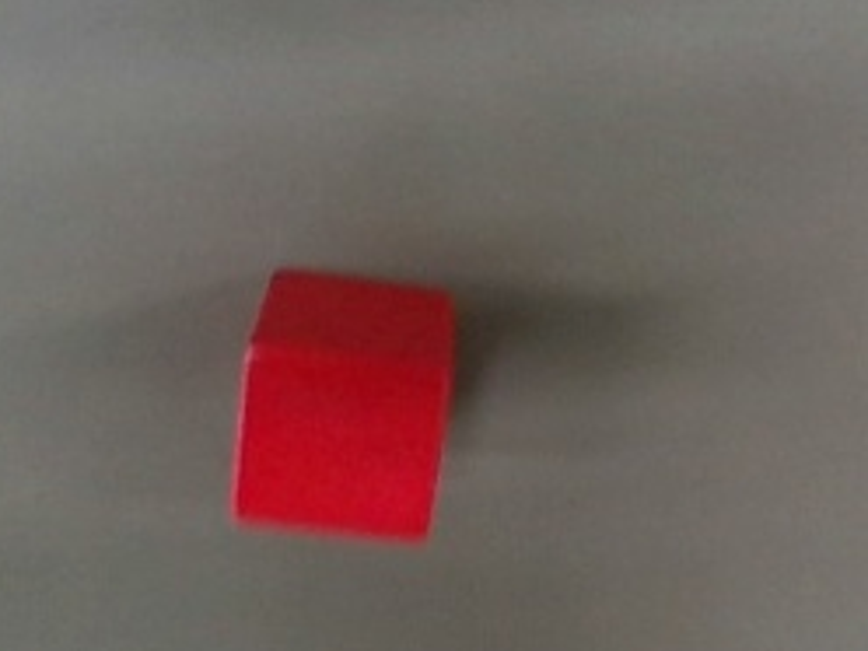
<question>Depth reading at the red block seen at 351,358 in centimetres? Return JSON.</question>
<answer>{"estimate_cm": 32.3}</answer>
<question>Do you know how wide the red block seen at 351,358 is in centimetres? Return JSON.</question>
<answer>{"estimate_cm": 4.9}</answer>
